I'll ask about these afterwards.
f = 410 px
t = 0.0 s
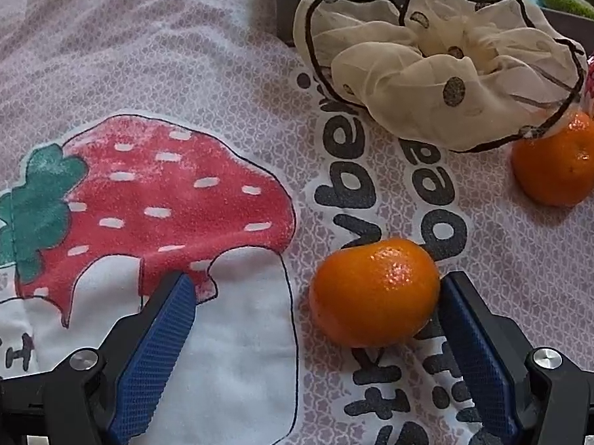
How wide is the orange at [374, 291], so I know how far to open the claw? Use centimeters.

3.8 cm.

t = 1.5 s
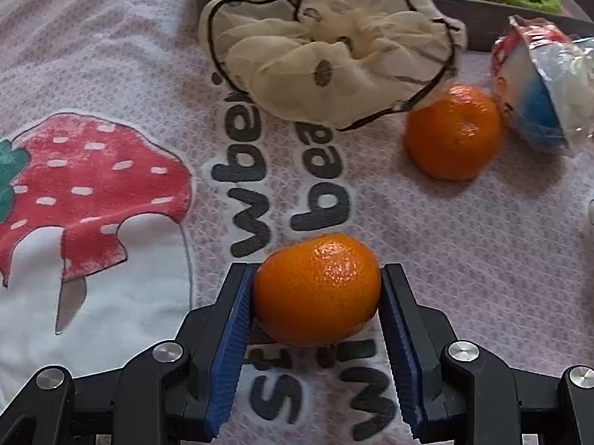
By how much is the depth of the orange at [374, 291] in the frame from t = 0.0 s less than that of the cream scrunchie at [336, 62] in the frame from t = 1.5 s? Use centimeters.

3.7 cm.

